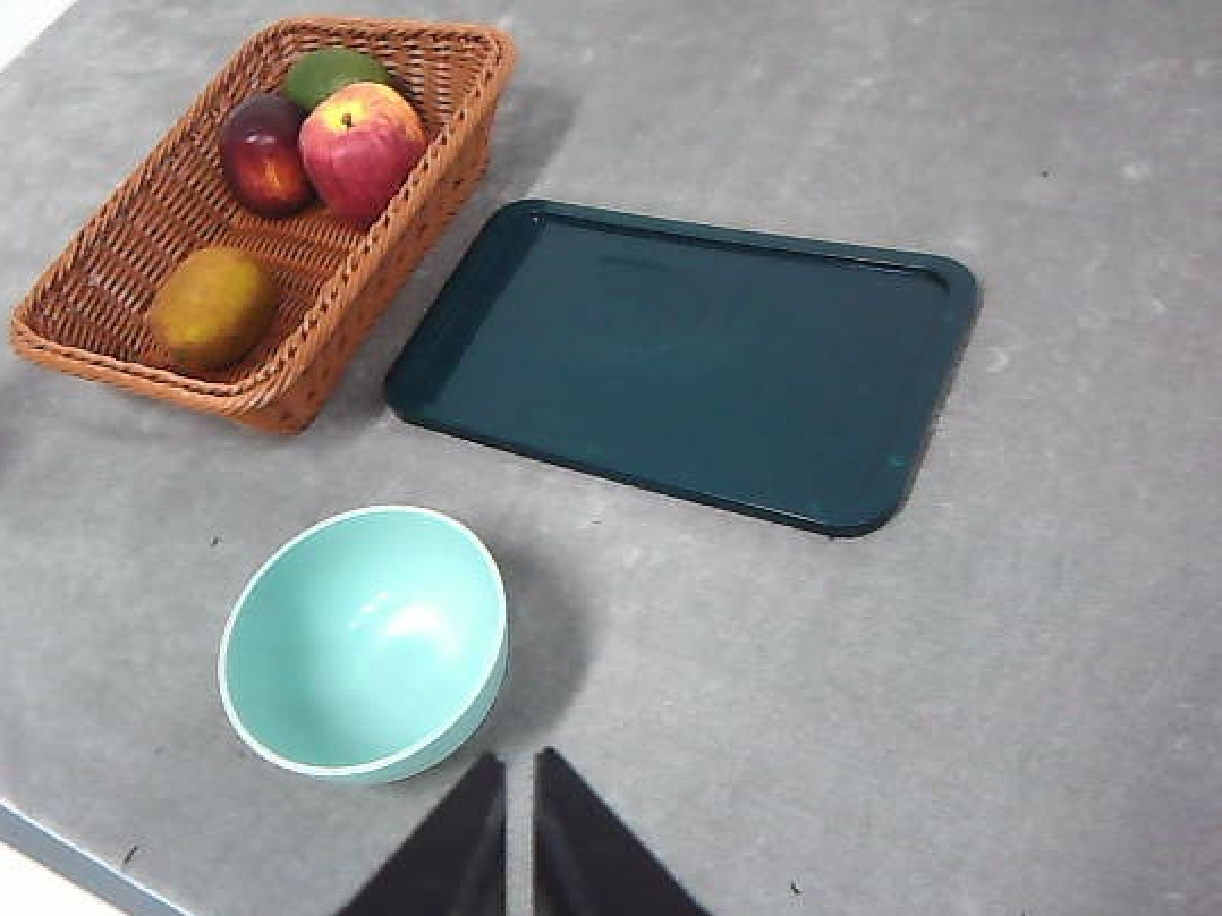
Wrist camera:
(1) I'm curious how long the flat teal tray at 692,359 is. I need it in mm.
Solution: 270 millimeters
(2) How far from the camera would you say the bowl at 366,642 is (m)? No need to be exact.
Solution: 0.46 meters
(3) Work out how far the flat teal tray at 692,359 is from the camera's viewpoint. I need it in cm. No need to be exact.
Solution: 51 centimeters
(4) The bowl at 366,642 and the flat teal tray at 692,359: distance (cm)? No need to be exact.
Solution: 21 centimeters
